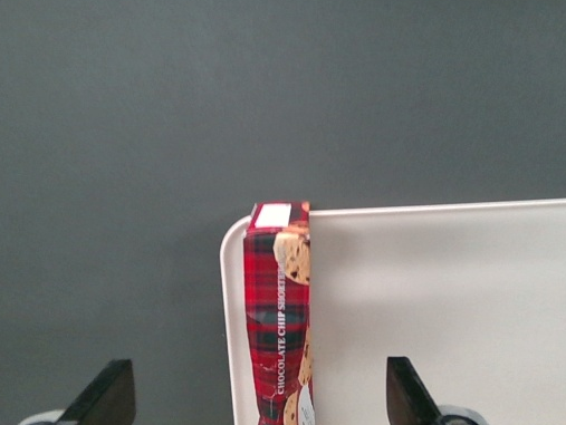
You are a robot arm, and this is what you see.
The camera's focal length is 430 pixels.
Query: Pixel column 149, row 213 is how far from pixel column 109, row 271? In centimeters, please. Roughly is fine.
Result: 6 cm.
Query: What's the z-distance of pixel column 72, row 398 from the camera? In centimeters, please. Roughly is fine.
Result: 35 cm.
Query: what is distance between pixel column 72, row 398 and pixel column 93, row 348
In centimeters, please. Roughly is fine.
Result: 5 cm.
Query: In this picture, how far from the camera is pixel column 149, row 213? In centimeters, please. Roughly is fine.
Result: 33 cm.
